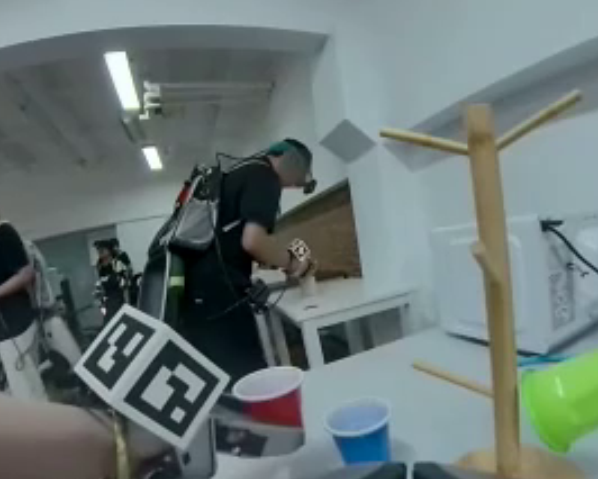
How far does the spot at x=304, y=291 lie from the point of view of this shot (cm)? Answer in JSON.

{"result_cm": 172}

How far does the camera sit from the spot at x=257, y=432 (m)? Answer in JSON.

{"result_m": 0.28}

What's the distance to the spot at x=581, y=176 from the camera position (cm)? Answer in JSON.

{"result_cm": 82}

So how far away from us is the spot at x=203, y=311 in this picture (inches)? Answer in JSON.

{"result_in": 57}

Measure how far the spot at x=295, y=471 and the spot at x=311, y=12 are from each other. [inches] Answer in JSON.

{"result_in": 81}

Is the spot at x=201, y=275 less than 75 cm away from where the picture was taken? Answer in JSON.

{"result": false}

